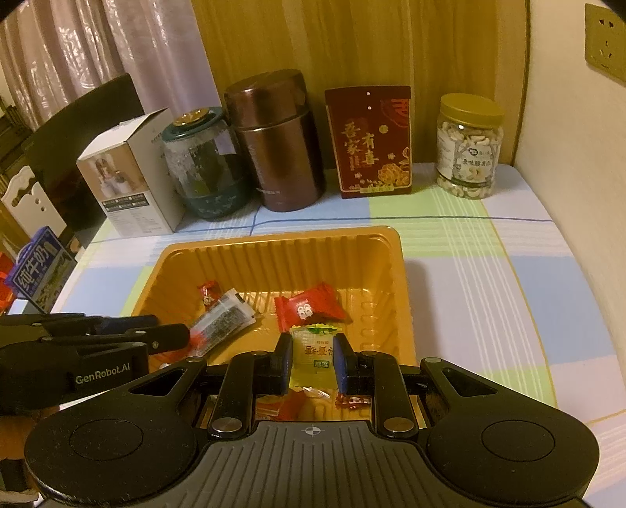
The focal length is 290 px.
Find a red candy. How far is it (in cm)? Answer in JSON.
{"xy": [313, 306], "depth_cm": 27.9}
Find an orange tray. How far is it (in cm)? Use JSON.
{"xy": [362, 262], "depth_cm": 29.4}
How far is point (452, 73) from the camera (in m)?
0.328
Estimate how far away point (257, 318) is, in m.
0.311
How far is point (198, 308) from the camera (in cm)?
33.7
